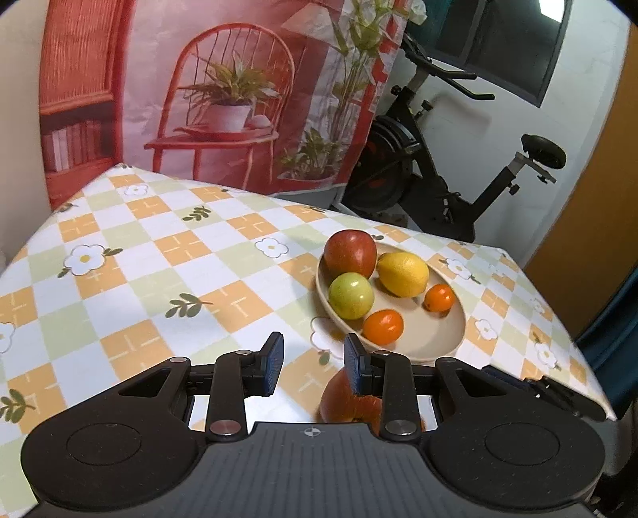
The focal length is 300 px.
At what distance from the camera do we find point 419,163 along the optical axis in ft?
4.13

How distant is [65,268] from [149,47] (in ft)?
1.85

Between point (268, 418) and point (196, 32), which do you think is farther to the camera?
point (196, 32)

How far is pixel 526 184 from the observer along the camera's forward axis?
113.4 centimetres

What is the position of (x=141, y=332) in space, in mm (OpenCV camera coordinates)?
(-157, 57, 238)

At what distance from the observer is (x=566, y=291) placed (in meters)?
0.70

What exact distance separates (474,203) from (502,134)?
1.468ft

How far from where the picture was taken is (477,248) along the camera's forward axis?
1.968ft

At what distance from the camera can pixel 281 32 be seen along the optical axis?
665 millimetres

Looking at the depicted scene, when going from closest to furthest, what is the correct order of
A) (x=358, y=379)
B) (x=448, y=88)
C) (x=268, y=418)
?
(x=358, y=379) < (x=268, y=418) < (x=448, y=88)

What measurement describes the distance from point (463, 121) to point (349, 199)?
0.76m

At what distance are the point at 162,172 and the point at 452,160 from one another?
4.408ft

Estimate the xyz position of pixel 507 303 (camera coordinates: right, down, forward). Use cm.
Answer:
(34.6, 6.0, 44.5)

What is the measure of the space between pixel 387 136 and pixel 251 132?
0.71 m

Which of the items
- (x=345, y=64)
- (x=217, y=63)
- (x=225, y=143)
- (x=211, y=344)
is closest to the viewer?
(x=211, y=344)

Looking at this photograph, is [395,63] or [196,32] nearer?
[196,32]

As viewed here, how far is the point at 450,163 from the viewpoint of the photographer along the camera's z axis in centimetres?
137.4

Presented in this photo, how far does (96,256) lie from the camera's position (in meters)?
0.28

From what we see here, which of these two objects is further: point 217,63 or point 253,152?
point 253,152

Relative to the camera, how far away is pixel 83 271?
0.855 ft

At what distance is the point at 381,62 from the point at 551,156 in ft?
2.56

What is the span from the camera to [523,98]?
3.331 ft

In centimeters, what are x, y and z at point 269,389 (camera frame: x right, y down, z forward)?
(-1.6, 4.5, 10.5)
